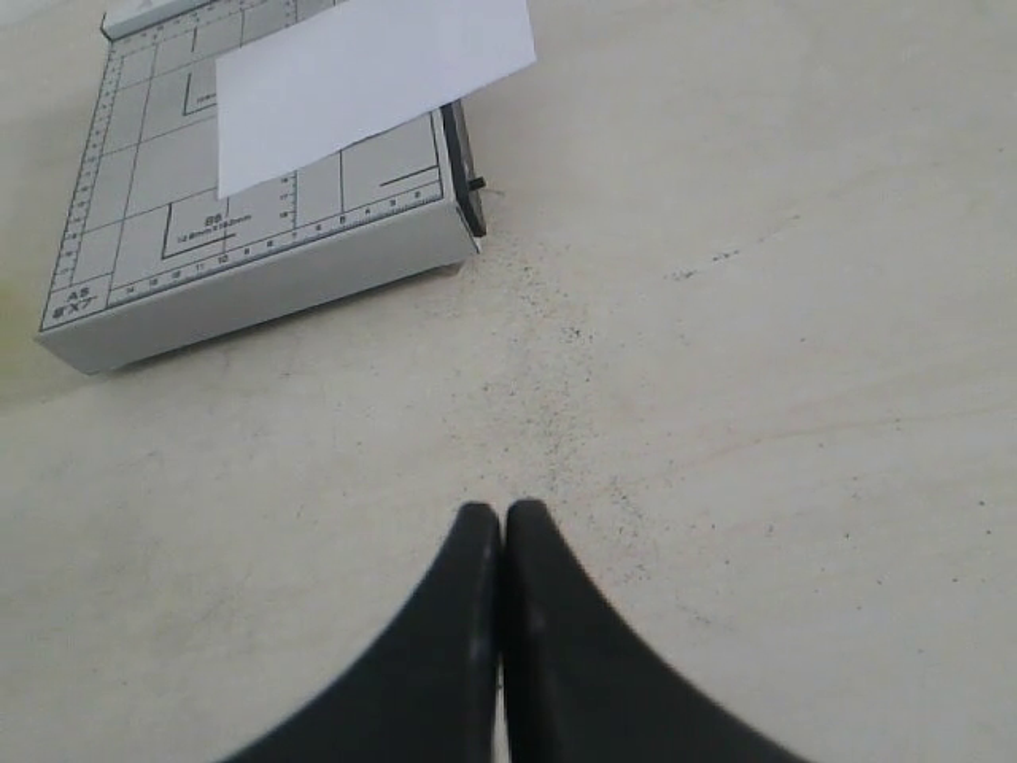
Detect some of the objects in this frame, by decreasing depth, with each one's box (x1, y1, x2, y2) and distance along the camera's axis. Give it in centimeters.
1. white paper sheet: [216, 0, 536, 197]; 34.6 cm
2. gray paper cutter: [37, 0, 485, 372]; 31.4 cm

